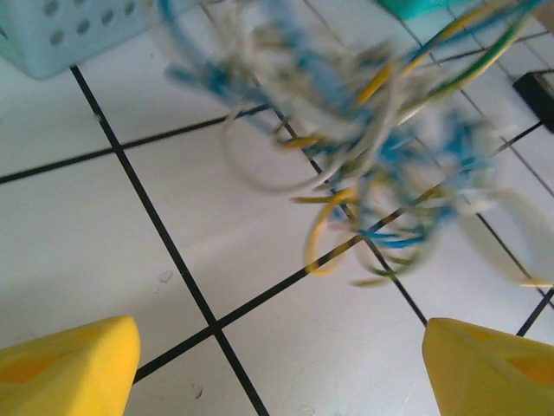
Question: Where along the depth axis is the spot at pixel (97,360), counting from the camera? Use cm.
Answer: 7.4 cm

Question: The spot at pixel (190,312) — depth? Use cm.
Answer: 14.8 cm

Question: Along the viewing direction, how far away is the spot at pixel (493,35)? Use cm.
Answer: 39.9 cm

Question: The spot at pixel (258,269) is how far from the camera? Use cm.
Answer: 16.8 cm

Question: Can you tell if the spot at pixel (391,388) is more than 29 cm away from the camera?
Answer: No

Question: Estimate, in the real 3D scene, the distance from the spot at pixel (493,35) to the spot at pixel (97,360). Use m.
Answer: 0.500 m

